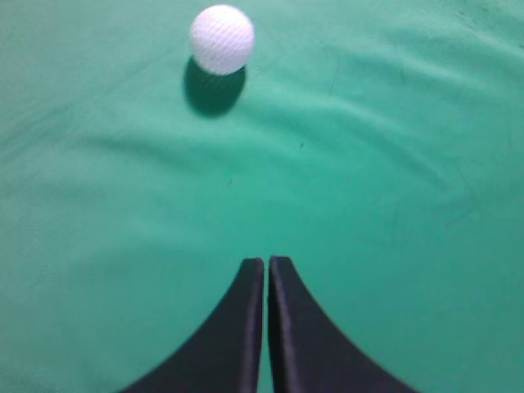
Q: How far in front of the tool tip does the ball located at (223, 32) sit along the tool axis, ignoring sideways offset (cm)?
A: 14.5
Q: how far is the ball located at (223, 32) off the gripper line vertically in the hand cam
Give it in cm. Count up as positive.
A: +7.0
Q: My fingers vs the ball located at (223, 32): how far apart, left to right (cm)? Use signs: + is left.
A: +2.5
